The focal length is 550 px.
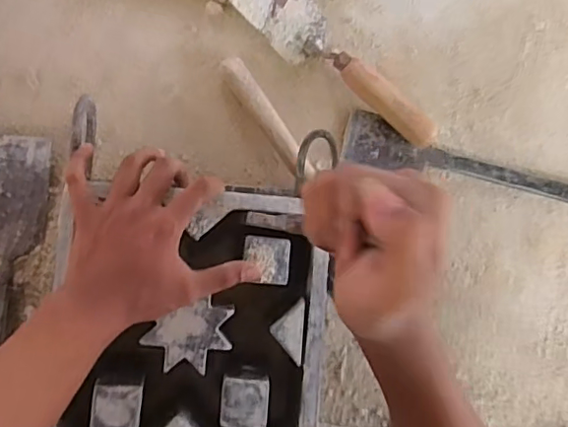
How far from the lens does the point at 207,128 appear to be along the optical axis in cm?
60.8

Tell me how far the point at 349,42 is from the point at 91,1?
0.974 feet

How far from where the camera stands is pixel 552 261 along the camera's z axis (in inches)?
25.94

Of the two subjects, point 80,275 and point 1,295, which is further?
point 1,295

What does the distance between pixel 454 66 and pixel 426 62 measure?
3.3 cm

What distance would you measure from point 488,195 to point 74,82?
0.485m

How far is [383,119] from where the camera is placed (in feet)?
1.993

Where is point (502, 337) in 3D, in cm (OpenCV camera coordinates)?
(24.6, 13.8, 64.7)

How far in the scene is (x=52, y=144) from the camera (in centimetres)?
57.3

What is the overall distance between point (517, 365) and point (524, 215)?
0.170 metres

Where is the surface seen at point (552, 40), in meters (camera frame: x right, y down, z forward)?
(0.324, -0.209, 0.668)

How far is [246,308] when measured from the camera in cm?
57.0

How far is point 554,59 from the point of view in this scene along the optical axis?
669 millimetres

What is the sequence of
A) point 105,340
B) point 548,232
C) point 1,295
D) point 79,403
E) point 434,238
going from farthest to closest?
point 548,232
point 1,295
point 79,403
point 105,340
point 434,238

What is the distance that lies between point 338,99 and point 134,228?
0.297 meters

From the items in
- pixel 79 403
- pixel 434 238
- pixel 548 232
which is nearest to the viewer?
pixel 434 238

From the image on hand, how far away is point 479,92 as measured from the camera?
2.137 ft

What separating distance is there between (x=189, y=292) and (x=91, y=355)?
0.287 feet

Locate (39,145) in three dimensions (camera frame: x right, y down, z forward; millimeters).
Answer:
(-258, -72, 570)

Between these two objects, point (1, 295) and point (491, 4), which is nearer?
point (1, 295)

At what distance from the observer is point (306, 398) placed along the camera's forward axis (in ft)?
1.564

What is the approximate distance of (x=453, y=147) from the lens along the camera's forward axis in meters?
0.644

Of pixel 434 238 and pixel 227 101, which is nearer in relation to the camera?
pixel 434 238
